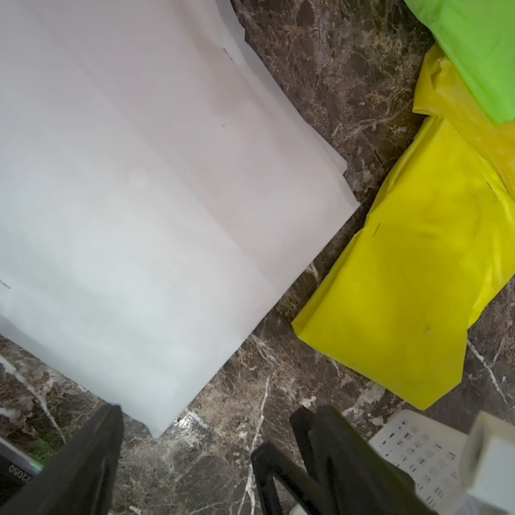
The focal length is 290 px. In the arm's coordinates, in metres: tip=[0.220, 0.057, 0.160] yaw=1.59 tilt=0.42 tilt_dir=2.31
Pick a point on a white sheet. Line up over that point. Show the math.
White sheet: pixel (76, 170)
Spot straight below the gripper: (160, 286)
Offset right in the image ≈ -0.054 m
Offset up in the image ≈ 0.084 m
Image right, in the arm's axes = (cos(yaw), sin(yaw)) = (cos(1.59), sin(1.59)) = (-0.019, 1.000)
Image up, in the arm's axes = (-sin(yaw), cos(yaw)) = (-1.000, -0.019)
Move = offset right × image right + offset up × image up = -0.054 × (-0.019, 1.000) + 0.084 × (-1.000, -0.019) = (-0.083, -0.056) m
New position = tip + move = (0.220, 0.057) + (-0.083, -0.056) = (0.137, 0.001) m
Length of the move = √((-0.083)² + (-0.056)²) = 0.100 m
Lined up before the move (within 0.02 m)? 0.100 ≥ 0.02, so no
